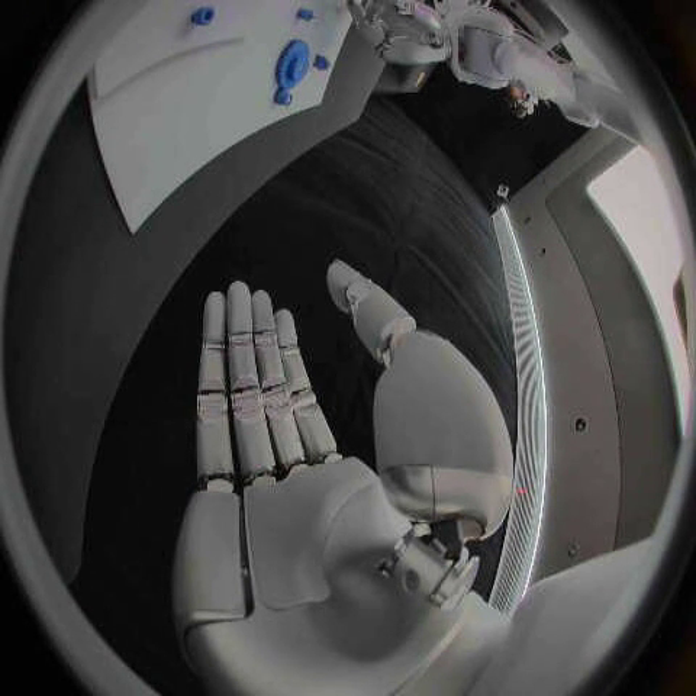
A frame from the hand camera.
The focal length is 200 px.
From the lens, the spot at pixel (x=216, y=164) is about 17 cm away.
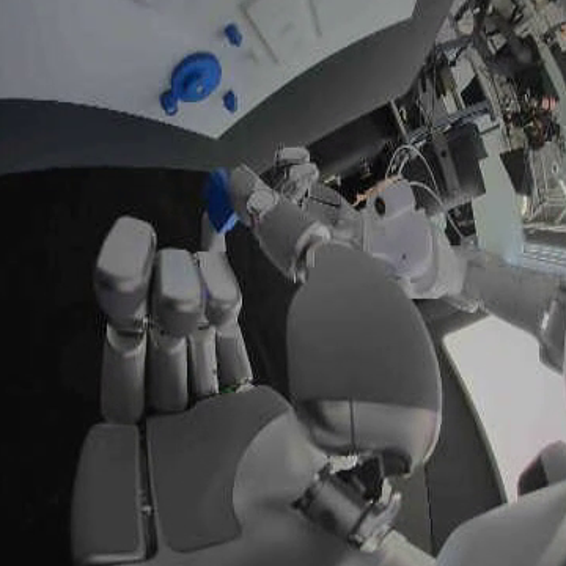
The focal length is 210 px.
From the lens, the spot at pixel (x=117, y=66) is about 11 cm away.
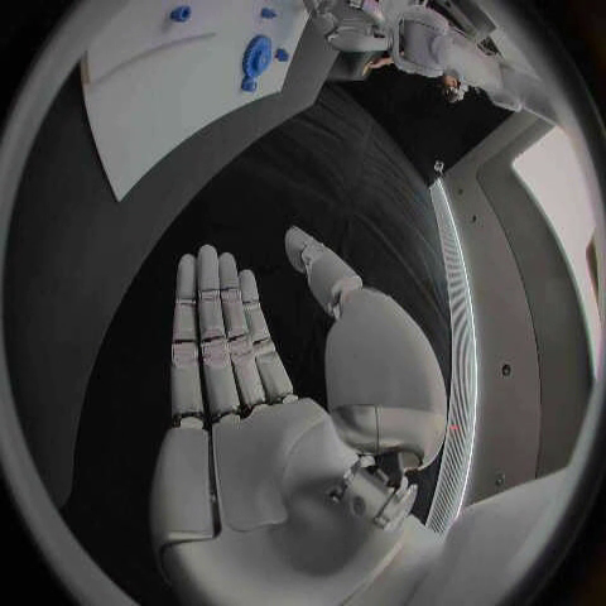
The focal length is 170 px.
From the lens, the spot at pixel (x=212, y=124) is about 19 cm away.
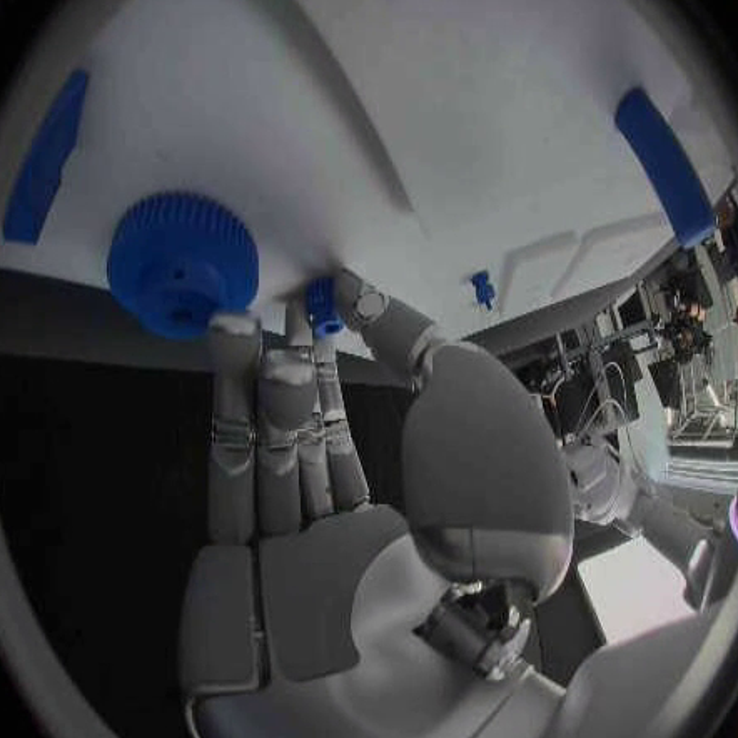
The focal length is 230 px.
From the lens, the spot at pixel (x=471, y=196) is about 8 cm away.
